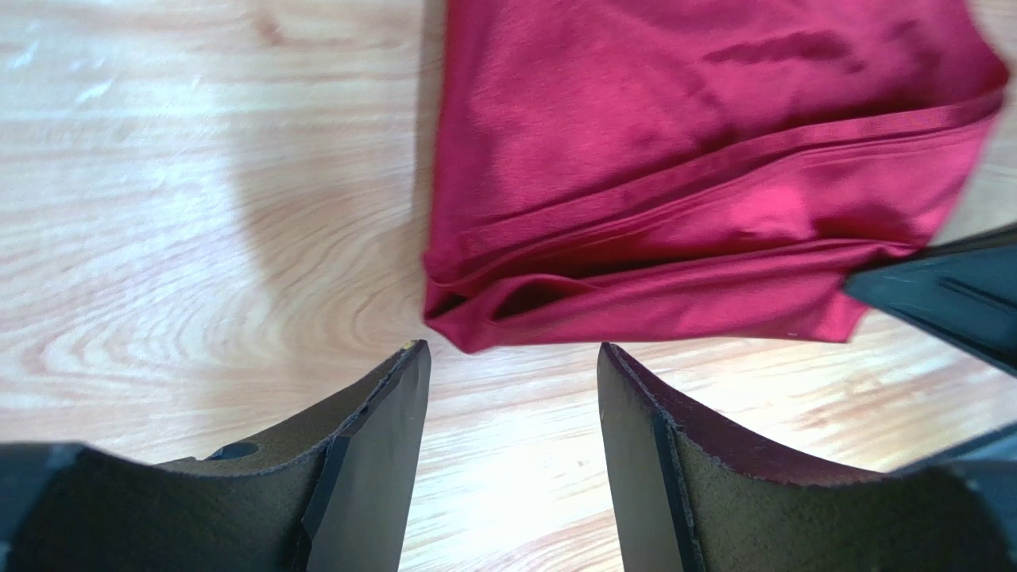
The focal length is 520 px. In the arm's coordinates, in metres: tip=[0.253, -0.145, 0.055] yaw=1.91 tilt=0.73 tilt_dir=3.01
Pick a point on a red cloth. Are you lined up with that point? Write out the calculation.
Red cloth: pixel (708, 149)
Going straight down, the gripper lands at: (474, 322)
Error right in the image ~ 0.105 m
Error up in the image ~ 0.062 m
Image right, in the arm's axes = (cos(yaw), sin(yaw)) = (cos(1.91), sin(1.91)) = (-0.333, 0.943)
Image up, in the arm's axes = (-sin(yaw), cos(yaw)) = (-0.943, -0.333)
Move = error right * image right + error up * image up = 0.105 * (-0.333, 0.943) + 0.062 * (-0.943, -0.333) = (-0.093, 0.078) m
Target = tip + move = (0.253, -0.145) + (-0.093, 0.078) = (0.160, -0.067) m
Length of the move = sqrt((-0.093)**2 + 0.078**2) = 0.121 m
Lined up (within 0.02 m)? 0.121 >= 0.02, so no
